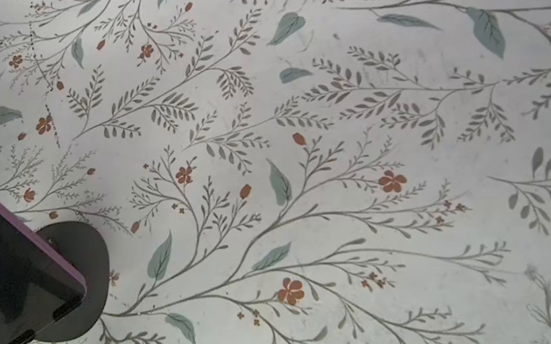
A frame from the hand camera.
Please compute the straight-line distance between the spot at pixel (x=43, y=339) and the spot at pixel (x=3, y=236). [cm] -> A straight line from the spot at pixel (x=43, y=339) to the spot at pixel (x=3, y=236) would be 12.1 centimeters long.
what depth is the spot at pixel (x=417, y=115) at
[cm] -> The scene depth at the spot at pixel (x=417, y=115) is 31.9 centimeters.
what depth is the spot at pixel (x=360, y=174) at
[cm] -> The z-distance from the camera to the spot at pixel (x=360, y=174) is 31.2 centimeters.
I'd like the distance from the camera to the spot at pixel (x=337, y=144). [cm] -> The camera sees the spot at pixel (x=337, y=144) at a depth of 32.0 centimeters.
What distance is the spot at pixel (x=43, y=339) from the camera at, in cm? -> From where the picture was taken, the spot at pixel (x=43, y=339) is about 29.8 centimeters away.
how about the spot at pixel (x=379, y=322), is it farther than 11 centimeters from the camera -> Yes
